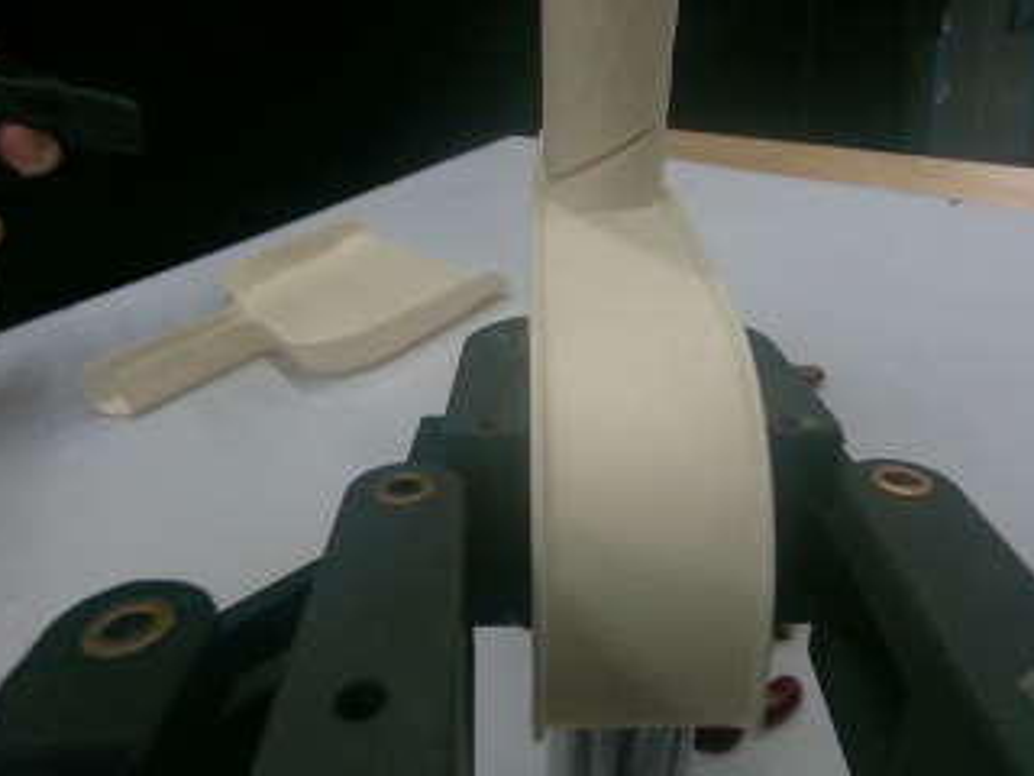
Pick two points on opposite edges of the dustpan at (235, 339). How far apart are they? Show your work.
Actual size ~ 18.3 cm
Endpoints: (89, 396), (436, 262)
Size in pixels = sqrt((436 - 89)**2 + (396 - 262)**2) = 372 px
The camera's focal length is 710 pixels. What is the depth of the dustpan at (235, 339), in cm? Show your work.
Depth = focal length * actual size / size in pixels = 710 * 18.3 / 372 = 34.9 cm
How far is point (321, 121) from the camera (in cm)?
70.1
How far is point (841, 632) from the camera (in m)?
0.074
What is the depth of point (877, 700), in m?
0.066
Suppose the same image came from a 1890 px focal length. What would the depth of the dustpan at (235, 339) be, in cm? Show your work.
Depth = focal length * actual size / size in pixels = 1890 * 18.3 / 372 = 93.0 cm
